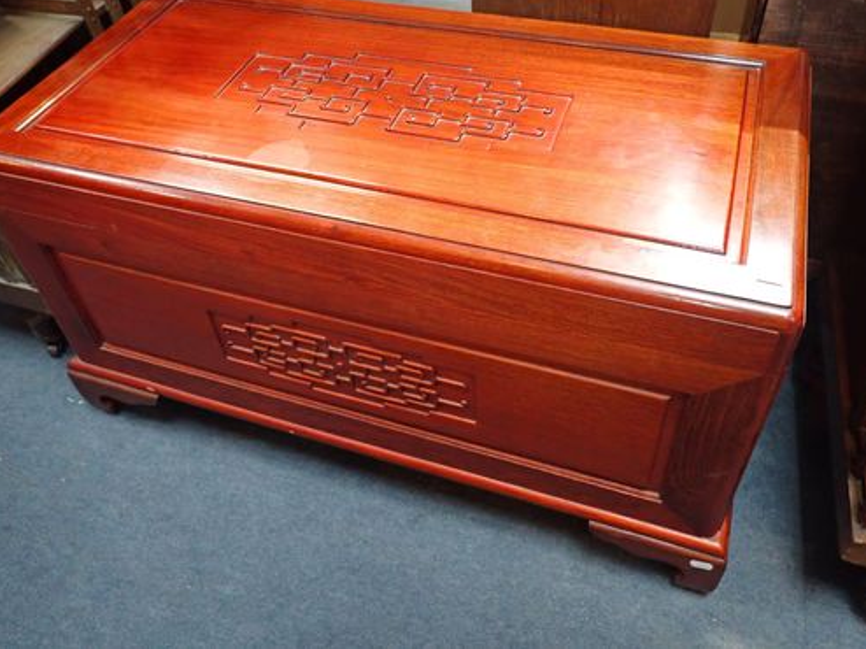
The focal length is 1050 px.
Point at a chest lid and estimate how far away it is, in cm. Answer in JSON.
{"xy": [439, 130], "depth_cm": 124.9}
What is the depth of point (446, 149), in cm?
122.1
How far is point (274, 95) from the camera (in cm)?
132.2
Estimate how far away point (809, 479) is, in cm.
149.1
